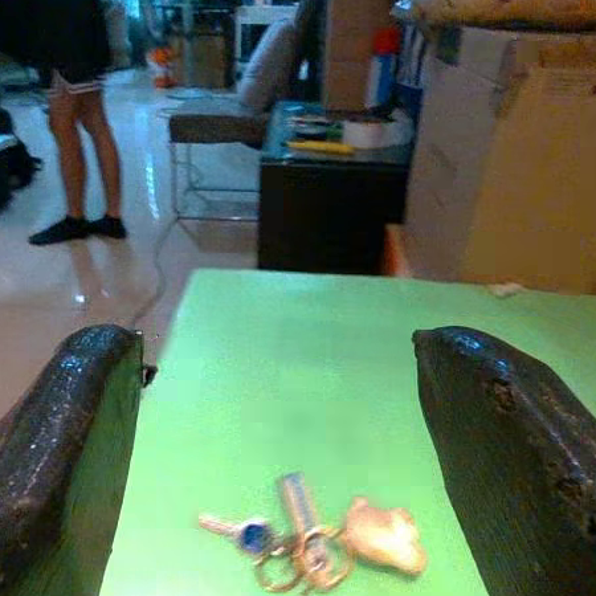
Prompt: Report the depth value at the green board.
Response: Approx. 434 mm.

Prompt: How far is the pale fob at pixel (380, 537) from the green board at pixel (286, 375)?
Response: Approx. 169 mm.

Prompt: the pale fob how wide
Response: Approx. 40 mm.

Prompt: Quick one: depth of the pale fob?
Response: Approx. 281 mm.

